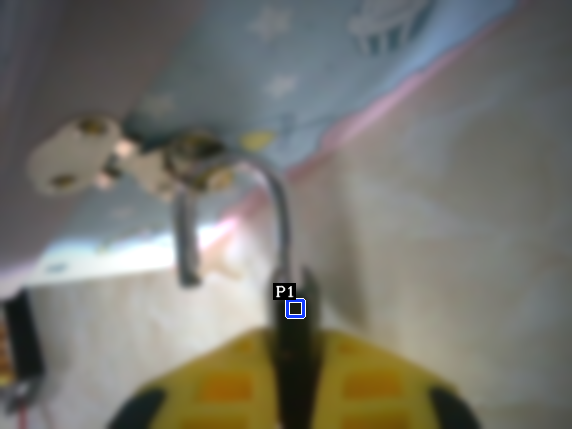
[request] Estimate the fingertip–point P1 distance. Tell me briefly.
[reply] 2.5 cm away.
